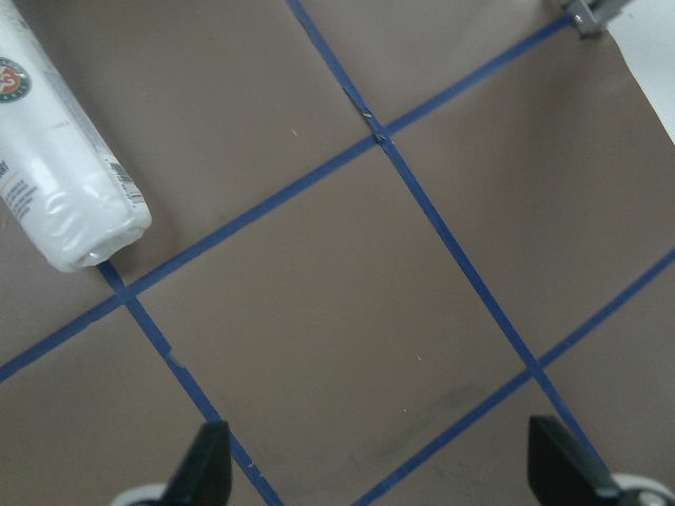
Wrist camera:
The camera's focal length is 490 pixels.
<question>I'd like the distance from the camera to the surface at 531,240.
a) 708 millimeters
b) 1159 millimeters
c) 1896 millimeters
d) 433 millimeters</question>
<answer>d) 433 millimeters</answer>
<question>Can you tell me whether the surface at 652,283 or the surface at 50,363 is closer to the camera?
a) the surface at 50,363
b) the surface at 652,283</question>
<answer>a) the surface at 50,363</answer>
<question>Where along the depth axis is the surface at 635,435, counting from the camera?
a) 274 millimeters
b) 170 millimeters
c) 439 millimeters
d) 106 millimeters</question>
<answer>c) 439 millimeters</answer>
